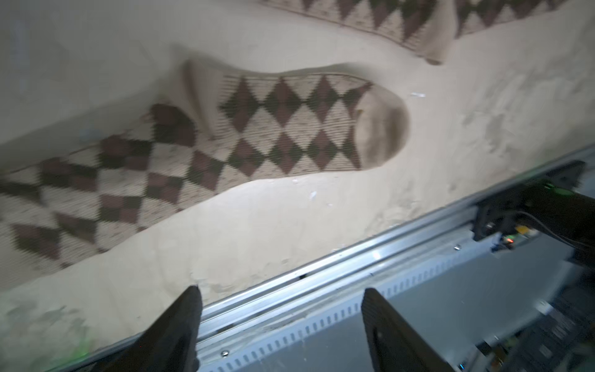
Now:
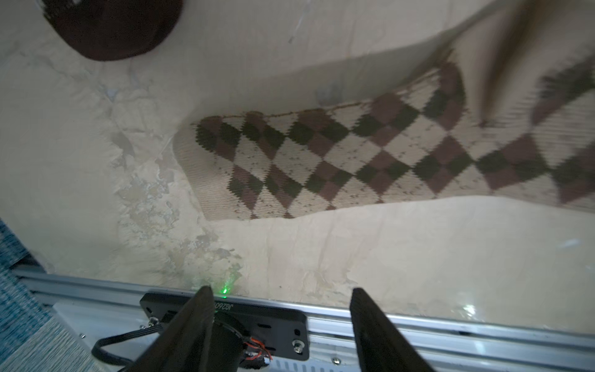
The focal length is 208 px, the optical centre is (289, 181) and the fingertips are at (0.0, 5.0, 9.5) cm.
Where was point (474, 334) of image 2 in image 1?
[308, 273]
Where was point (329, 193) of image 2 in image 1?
[130, 218]
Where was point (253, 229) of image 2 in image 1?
[76, 276]
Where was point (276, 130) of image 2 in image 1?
[23, 183]
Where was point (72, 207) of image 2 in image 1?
out of view
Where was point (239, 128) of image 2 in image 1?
out of view
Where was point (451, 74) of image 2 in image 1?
[163, 111]
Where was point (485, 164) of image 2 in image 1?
[233, 162]
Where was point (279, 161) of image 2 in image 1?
[57, 207]
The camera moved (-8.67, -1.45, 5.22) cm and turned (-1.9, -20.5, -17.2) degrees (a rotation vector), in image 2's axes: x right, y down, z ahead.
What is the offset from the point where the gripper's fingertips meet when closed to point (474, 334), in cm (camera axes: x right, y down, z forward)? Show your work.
Same point in image 1: (308, 273)
Lens distortion: small
Without the rotation = (308, 273) rotated by (1.9, 20.5, 17.2) degrees = (356, 285)
Shift in x = 356 - 474 = -118 px
Pixels from centre = 356 - 289 = 67 px
Depth = (focal length * move right - pixels from centre * move ahead) / shift = (208 * (-8.67) - 67 * 5.22) / (-118) = (-1803.36 - 349.74) / (-118) = -2153.1 / (-118) = 18.2 cm
Right of the camera ~ 16.3 cm
Down from the camera ~ 12.5 cm
From the fingertips = (right, down, depth) - fingertips = (16.3, 12.5, 18.2) - (0.0, 5.0, 9.5) = (16.3, 7.5, 8.7) cm
Would closing now pinch that exact spot? no
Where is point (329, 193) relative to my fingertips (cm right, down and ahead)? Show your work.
Same point in image 1: (130, 218)
Lens distortion: small
Without the rotation = (130, 218) rotated by (1.9, 20.5, 17.2) degrees = (223, 175)
Shift in x = 223 - 329 = -106 px
Pixels from centre = 223 - 289 = -66 px
Depth = (focal length * move right - pixels from centre * move ahead) / shift = (208 * (-8.67) - (-66) * 5.22) / (-106) = (-1803.36 - (-344.52)) / (-106) = -1458.84 / (-106) = 13.8 cm
Right of the camera = (x - centre x) * depth / focal length = (329 - 289) * 13.8 / 208 = 2.7 cm
Down from the camera = (y - centre y) * depth / focal length = (193 - 181) * 13.8 / 208 = 0.8 cm
From the fingertips = (right, down, depth) - fingertips = (2.7, 0.8, 13.8) - (0.0, 5.0, 9.5) = (2.7, -4.2, 4.3) cm
Would closing now pinch that exact spot? no
